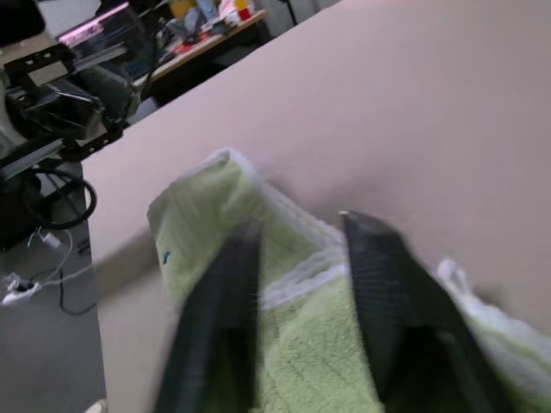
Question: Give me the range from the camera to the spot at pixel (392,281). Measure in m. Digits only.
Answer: 0.067

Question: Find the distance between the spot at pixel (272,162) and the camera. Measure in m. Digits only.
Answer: 0.332

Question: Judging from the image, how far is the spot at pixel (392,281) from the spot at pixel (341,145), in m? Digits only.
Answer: 0.250

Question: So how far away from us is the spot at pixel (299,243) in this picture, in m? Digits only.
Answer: 0.219

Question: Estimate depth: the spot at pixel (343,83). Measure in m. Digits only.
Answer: 0.401

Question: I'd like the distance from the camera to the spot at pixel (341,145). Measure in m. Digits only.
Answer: 0.305

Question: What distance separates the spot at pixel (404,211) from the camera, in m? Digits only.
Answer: 0.218

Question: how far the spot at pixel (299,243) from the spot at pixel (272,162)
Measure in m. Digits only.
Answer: 0.132

